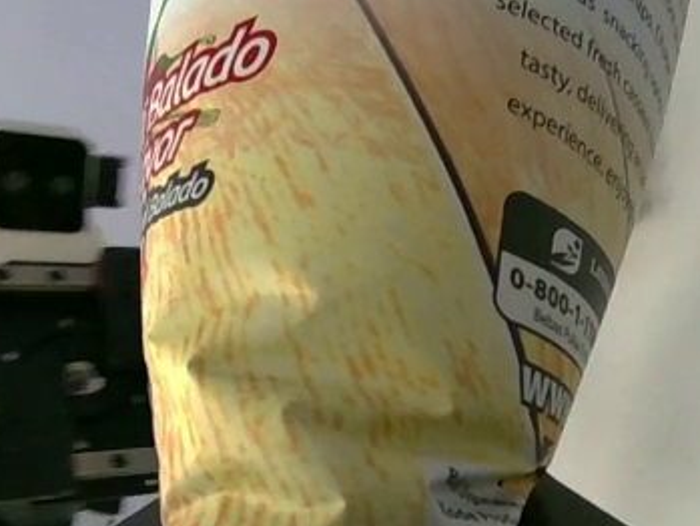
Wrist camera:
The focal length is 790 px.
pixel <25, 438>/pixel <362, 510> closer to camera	Pixel <362, 510>.
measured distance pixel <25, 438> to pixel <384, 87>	22.0 cm.
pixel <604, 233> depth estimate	9.8 cm.
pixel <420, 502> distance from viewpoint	7.7 cm.
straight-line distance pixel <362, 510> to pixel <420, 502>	0.6 cm.
